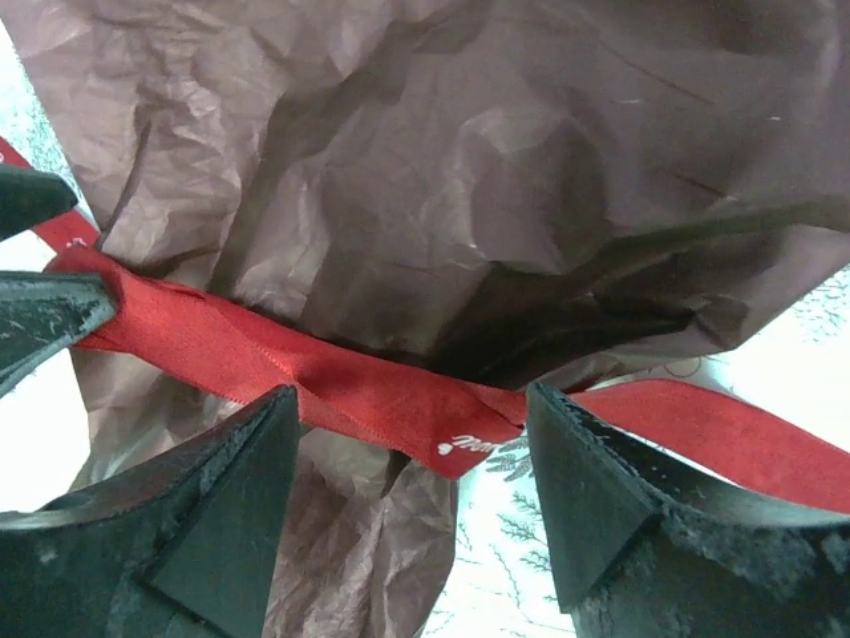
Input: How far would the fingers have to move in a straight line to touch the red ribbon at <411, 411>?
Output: 0.6 centimetres.
